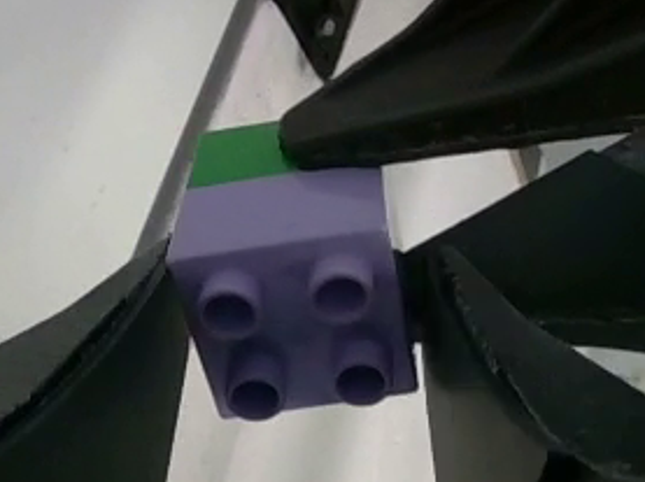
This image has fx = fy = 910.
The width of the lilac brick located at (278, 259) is three centimetres.
